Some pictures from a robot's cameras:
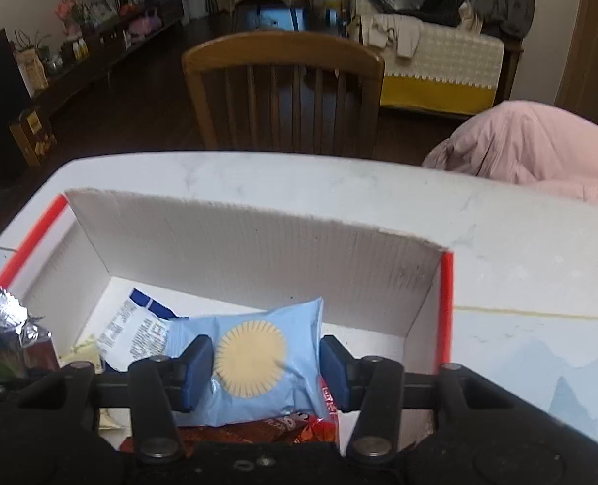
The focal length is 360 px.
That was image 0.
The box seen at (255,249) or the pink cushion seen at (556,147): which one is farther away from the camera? the pink cushion
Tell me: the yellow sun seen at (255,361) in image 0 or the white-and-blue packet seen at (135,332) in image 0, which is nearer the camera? the yellow sun
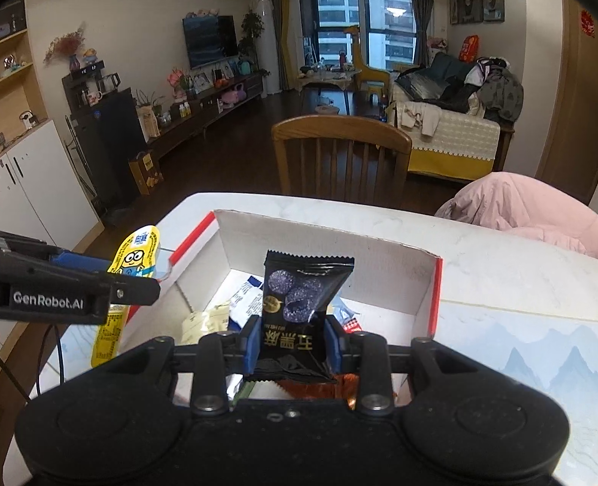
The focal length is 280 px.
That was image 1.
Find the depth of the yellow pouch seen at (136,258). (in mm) 185 millimetres
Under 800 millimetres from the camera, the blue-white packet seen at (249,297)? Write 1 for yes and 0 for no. 1
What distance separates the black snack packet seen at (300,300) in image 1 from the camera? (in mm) 137 millimetres
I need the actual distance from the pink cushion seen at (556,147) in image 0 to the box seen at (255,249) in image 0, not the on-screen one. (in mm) 559 millimetres
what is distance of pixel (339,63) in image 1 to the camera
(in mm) 3706 millimetres
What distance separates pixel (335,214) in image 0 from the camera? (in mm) 361 millimetres
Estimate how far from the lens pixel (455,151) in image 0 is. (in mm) 604 millimetres
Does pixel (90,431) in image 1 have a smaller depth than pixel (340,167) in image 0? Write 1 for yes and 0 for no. 1
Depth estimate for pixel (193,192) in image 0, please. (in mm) 389 millimetres
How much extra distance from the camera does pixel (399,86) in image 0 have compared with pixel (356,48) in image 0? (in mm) 964 millimetres
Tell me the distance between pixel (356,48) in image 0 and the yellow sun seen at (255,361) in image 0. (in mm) 703 millimetres
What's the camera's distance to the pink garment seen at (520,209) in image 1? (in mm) 528 millimetres
